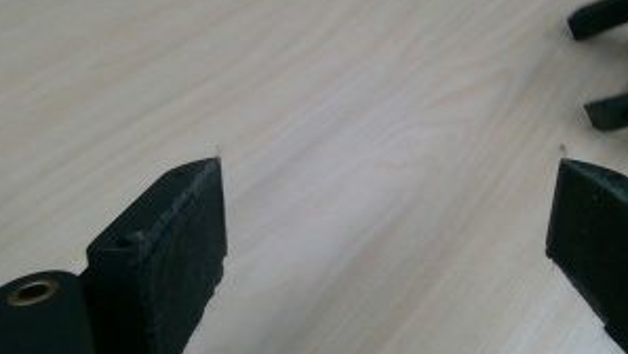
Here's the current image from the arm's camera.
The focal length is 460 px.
Query: The spot at (32, 9) is further than the spot at (119, 180) by how much in mm?
Result: 61
Query: The spot at (534, 161) is further than the spot at (544, 287) by how much in mm?
Result: 37
Query: The spot at (119, 95) is further than the spot at (380, 327) by how much in mm?
Result: 63
Query: Estimate depth: the spot at (285, 112). (Unit: mm)
Result: 272
Query: How far is it from the spot at (119, 180) over to the spot at (534, 161) in mm?
Result: 232
